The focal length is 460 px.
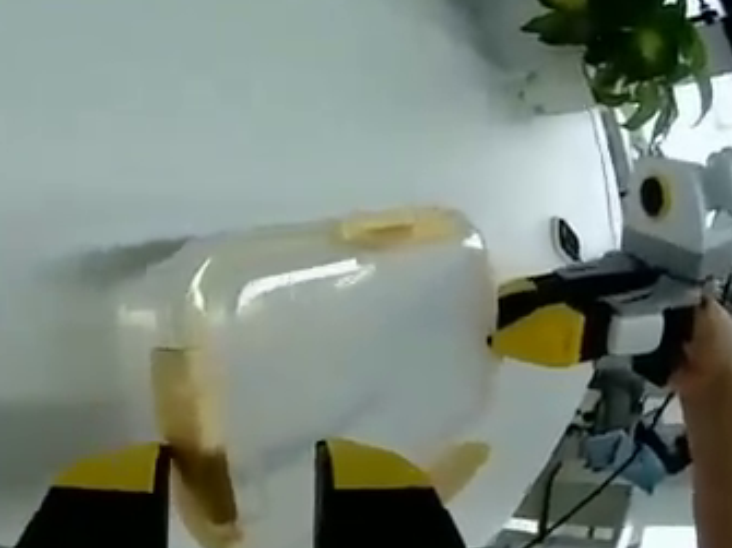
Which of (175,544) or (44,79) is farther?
(175,544)

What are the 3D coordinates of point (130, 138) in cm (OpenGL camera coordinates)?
(-9.5, 5.5, -16.5)

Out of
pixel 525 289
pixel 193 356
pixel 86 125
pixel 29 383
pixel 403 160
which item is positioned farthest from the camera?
pixel 403 160

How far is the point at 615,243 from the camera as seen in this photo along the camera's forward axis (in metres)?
1.26

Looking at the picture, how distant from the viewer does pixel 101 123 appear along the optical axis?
0.508 feet

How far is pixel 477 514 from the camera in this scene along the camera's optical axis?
0.39 metres

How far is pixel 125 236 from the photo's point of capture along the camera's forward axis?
0.532 feet

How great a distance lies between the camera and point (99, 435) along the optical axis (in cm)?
14.6

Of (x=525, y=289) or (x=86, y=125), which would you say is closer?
(x=86, y=125)

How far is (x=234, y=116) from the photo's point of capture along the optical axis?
209mm

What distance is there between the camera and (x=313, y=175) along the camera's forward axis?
0.25 meters

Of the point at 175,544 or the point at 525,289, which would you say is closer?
the point at 175,544

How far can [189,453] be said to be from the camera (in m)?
0.10

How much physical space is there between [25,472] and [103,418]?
0.127 ft

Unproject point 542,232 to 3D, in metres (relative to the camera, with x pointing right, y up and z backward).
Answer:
(0.242, 0.049, -0.591)

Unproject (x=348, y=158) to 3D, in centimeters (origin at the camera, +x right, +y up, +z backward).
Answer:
(-0.9, 7.0, -27.5)

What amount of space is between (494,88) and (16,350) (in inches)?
21.61

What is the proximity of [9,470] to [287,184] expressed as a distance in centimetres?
18.5

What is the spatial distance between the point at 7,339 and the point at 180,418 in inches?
3.19

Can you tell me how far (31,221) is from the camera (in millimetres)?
132

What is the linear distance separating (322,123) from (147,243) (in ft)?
0.44

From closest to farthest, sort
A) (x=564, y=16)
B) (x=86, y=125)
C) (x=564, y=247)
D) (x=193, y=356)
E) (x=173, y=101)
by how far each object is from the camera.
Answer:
(x=193, y=356) < (x=86, y=125) < (x=173, y=101) < (x=564, y=16) < (x=564, y=247)

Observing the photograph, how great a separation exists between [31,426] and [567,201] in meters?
0.80
